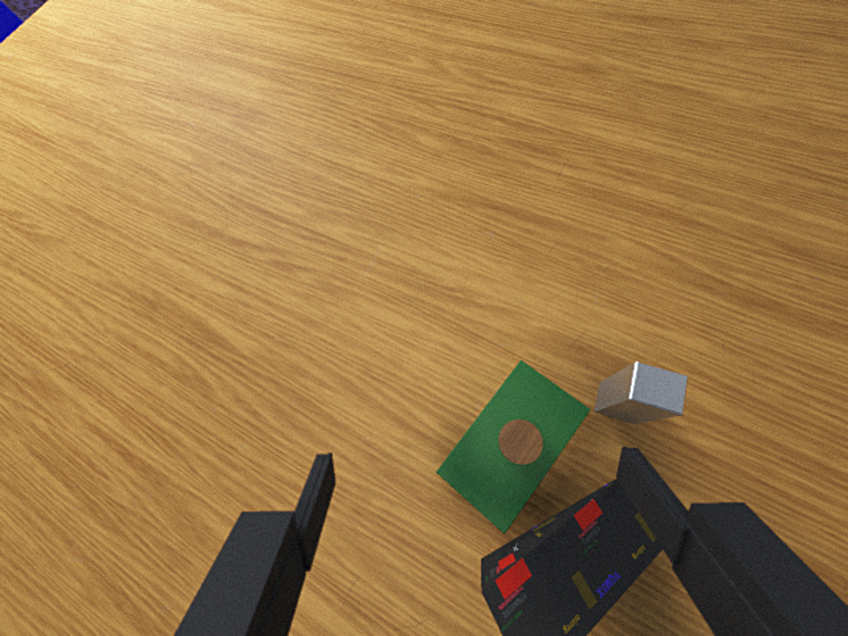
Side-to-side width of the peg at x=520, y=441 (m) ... 0.03
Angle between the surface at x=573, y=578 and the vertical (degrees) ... 60
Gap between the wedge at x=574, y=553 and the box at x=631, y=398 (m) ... 0.04
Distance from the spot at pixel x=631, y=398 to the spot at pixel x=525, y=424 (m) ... 0.08
